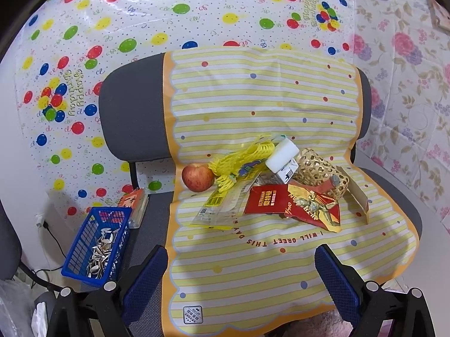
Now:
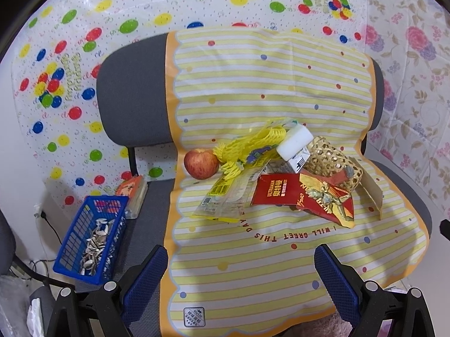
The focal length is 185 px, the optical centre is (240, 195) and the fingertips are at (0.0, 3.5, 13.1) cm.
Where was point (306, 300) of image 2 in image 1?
[295, 298]
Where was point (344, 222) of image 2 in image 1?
[330, 227]
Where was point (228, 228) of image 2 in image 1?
[223, 235]
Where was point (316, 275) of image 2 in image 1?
[305, 275]
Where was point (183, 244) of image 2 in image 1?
[182, 250]
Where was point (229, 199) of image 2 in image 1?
[223, 210]
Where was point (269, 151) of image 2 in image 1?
[259, 164]
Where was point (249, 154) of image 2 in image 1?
[240, 168]
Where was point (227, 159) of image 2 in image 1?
[221, 173]
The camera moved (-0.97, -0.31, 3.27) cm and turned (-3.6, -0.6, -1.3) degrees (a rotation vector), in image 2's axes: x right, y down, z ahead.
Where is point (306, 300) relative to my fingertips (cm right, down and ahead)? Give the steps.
Match in image 1: (295, 298)
Lens distortion: too large to triangulate
Depth by eye: about 21.4 cm
Right of the camera: about 9.1 cm
Down from the camera: about 14.4 cm
From the fingertips = (right, down, depth) - fingertips = (9.1, 14.4, 21.4) - (0.0, 3.5, 13.1) = (9.1, 10.9, 8.3) cm
Between the fingers? no
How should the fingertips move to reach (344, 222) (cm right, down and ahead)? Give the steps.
Match in image 1: (330, 227)
Lens distortion: too large to triangulate
Depth by eye: about 28.9 cm
Right of the camera: about 18.3 cm
Down from the camera: about 4.7 cm
From the fingertips = (right, down, depth) - fingertips = (18.3, 4.7, 28.9) - (0.0, 3.5, 13.1) = (18.3, 1.2, 15.8) cm
Between the fingers? no
